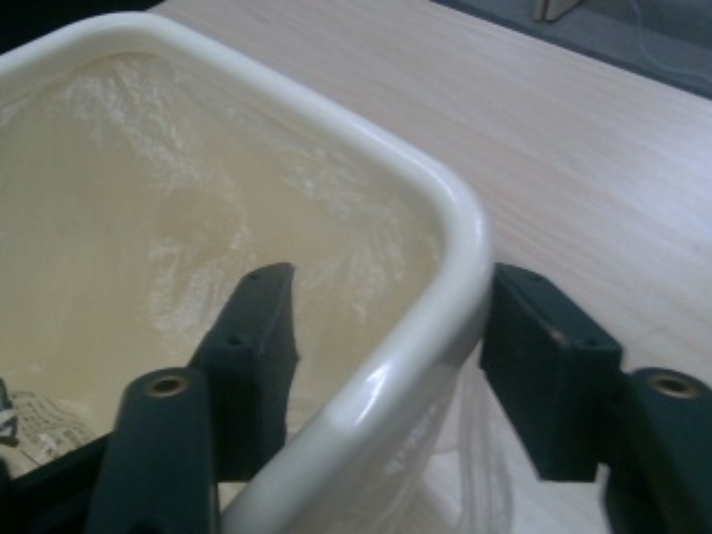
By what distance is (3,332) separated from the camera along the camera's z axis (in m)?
0.18

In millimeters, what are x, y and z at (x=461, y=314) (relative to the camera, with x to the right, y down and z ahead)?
(16, 7, 75)

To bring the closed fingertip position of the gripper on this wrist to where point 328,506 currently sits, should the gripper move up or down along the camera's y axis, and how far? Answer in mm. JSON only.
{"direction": "down", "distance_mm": 24}

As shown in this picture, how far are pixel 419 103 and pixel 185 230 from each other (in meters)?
0.23

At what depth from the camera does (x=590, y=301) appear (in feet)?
0.80

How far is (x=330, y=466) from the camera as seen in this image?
6.3 cm

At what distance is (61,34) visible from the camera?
0.14m

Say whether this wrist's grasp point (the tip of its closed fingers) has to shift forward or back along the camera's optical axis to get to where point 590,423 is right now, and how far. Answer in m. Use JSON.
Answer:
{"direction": "back", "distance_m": 0.040}

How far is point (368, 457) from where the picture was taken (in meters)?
0.07

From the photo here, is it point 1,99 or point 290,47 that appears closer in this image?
point 1,99

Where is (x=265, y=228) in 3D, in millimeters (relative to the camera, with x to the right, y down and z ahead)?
(-29, -13, 157)

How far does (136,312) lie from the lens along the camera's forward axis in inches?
7.58

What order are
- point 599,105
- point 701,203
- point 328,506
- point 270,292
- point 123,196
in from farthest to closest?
1. point 599,105
2. point 701,203
3. point 123,196
4. point 270,292
5. point 328,506

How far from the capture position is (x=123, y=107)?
159 mm

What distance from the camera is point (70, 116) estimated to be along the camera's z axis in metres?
0.15

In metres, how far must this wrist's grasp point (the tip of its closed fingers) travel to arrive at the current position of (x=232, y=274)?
0.08

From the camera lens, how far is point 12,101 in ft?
0.46

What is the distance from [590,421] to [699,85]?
1626mm

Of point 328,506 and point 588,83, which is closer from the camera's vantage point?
point 328,506

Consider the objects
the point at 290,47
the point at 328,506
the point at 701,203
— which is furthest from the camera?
the point at 290,47

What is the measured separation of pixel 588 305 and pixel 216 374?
0.22 metres

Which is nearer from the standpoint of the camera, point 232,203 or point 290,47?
point 232,203

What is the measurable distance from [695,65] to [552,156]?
4.713 ft

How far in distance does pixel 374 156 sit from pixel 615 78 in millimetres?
331

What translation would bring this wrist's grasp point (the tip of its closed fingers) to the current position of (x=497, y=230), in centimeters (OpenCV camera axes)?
(7.4, -3.0, 16.5)

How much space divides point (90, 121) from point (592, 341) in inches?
6.40

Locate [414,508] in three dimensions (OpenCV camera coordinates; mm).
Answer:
(24, 99, 197)
